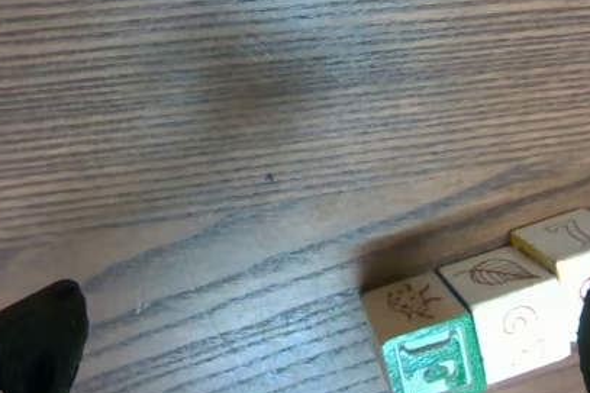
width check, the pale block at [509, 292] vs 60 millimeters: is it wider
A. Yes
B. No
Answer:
B. No
